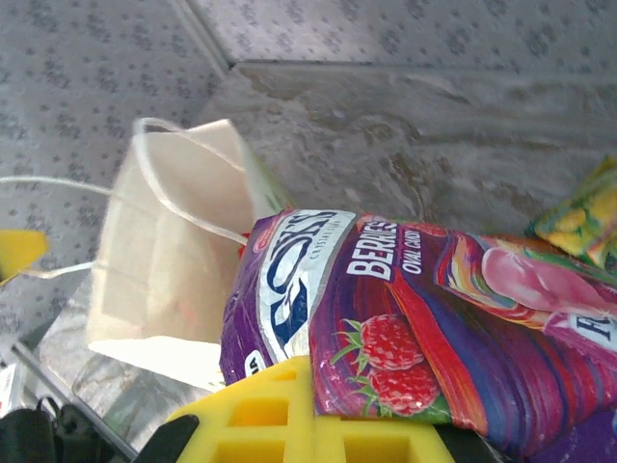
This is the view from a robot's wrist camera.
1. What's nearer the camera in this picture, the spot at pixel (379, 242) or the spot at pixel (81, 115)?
The spot at pixel (379, 242), by the look of it.
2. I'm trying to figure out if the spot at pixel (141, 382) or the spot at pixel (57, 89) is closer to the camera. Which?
the spot at pixel (141, 382)
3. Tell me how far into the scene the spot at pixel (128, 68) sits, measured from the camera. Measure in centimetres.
It's about 73.5 cm away.
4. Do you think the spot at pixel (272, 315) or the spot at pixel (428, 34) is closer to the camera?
Closer: the spot at pixel (272, 315)
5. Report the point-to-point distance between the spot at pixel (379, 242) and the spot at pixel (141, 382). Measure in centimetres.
My estimate is 56.2 cm.
